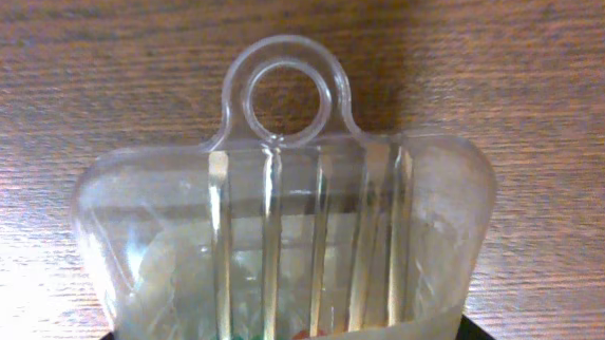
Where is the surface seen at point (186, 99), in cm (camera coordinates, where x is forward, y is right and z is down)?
(8.9, -3.0, -1.8)

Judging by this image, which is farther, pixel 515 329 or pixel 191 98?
pixel 515 329

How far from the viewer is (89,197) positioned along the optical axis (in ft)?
0.30

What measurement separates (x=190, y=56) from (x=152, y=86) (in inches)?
0.51

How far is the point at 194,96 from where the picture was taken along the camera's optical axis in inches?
3.49

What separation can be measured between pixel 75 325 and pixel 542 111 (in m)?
0.15

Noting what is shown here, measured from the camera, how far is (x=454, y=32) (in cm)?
8.5

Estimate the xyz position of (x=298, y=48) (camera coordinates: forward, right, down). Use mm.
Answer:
(85, -1, -30)

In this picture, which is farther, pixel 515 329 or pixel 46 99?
pixel 515 329

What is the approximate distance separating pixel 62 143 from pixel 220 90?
47 millimetres

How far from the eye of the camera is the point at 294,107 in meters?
0.09

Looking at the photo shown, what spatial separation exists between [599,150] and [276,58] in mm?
90

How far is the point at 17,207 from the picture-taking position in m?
0.10

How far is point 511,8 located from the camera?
0.08 metres

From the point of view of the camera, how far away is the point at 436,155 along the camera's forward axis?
0.09m

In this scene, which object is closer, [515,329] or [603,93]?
[603,93]

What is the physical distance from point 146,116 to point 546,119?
0.347 feet

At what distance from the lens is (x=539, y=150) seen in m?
0.09

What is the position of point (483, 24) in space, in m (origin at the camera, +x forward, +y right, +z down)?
(0.084, 0.044, -0.035)

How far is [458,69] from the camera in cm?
8.7

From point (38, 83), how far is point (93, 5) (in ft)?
0.08
